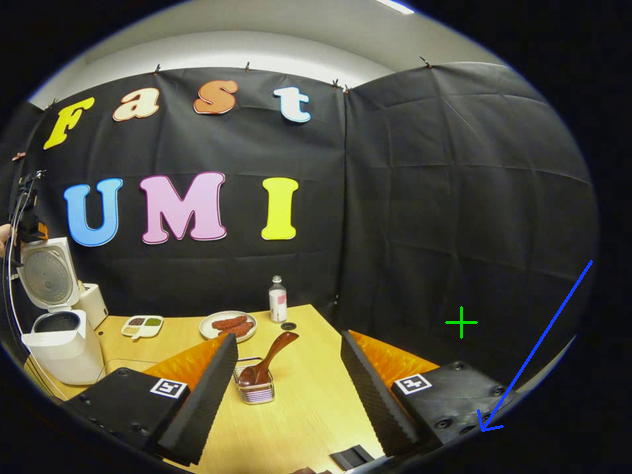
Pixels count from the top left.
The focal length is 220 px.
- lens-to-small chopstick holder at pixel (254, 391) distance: 285mm
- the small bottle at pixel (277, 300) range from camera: 656mm
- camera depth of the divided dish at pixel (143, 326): 490mm
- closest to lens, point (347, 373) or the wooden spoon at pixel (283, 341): the wooden spoon at pixel (283, 341)
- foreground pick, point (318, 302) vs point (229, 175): point (229, 175)
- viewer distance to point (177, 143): 639mm
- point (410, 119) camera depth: 786mm
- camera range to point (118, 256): 557mm
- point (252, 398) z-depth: 281mm
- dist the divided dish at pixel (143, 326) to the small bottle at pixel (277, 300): 521mm
